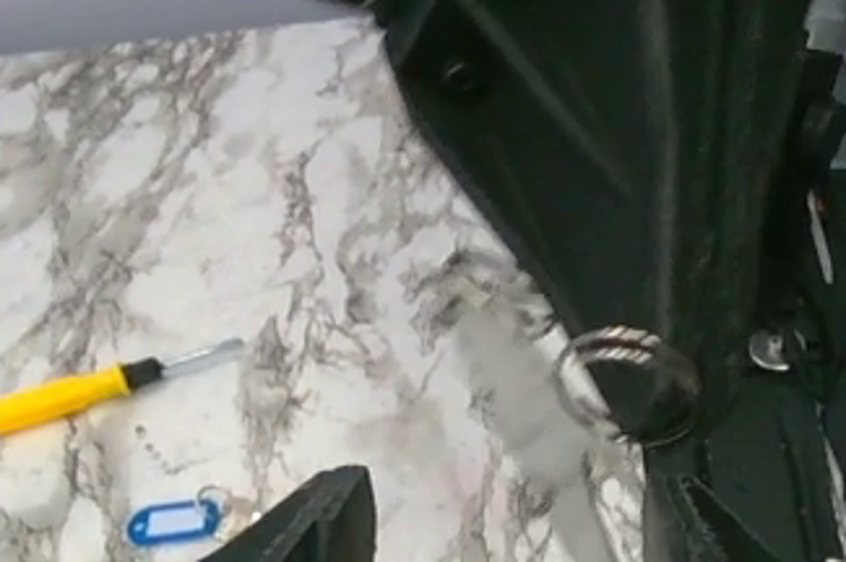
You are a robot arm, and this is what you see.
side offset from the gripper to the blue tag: 18 cm left.
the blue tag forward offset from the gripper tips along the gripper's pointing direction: 19 cm.
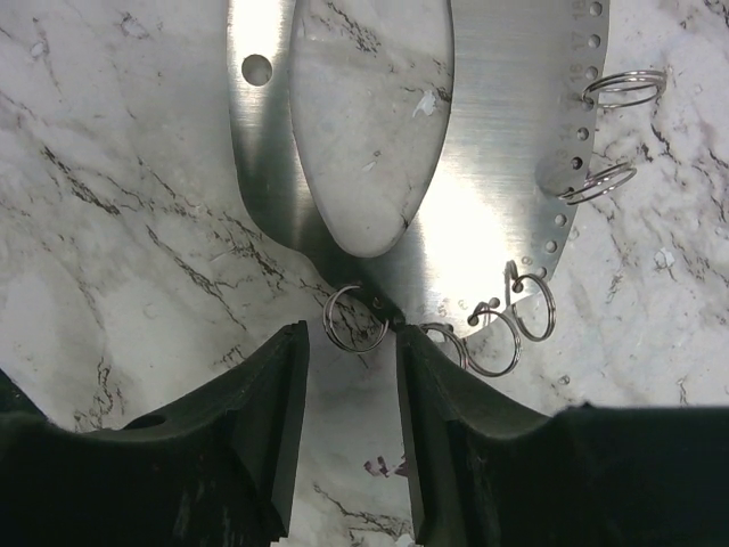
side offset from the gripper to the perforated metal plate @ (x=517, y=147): 6 cm right.
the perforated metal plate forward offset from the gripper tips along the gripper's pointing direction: 5 cm.
